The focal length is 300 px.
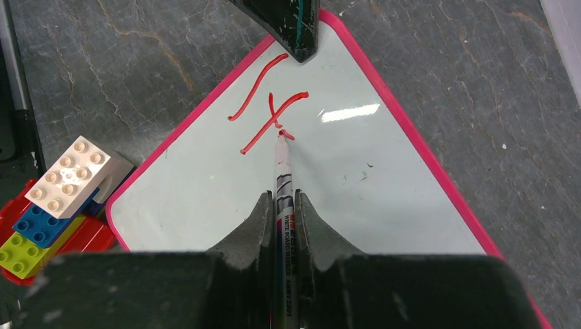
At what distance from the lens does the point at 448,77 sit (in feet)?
1.33

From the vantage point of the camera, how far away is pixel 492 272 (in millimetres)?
33

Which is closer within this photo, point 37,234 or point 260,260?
point 260,260

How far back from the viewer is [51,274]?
0.03m

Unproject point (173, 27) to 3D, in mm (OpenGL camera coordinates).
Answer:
(-137, 165, -351)

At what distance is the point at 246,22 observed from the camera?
36.7 centimetres

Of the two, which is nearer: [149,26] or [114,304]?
[114,304]

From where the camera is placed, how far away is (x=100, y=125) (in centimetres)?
32.3

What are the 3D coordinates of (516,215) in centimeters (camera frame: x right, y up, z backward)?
(30.6, -6.7, -39.5)

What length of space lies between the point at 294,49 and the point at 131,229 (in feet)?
0.74

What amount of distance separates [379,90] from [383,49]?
27.5 cm

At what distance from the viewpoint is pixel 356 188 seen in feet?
0.58

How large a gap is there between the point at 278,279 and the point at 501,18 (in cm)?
52.6

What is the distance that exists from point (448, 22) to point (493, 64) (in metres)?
0.09

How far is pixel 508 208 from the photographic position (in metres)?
0.39

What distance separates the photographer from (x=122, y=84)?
33.3 centimetres

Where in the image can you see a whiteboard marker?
(282,185)

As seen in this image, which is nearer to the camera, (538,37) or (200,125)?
(200,125)
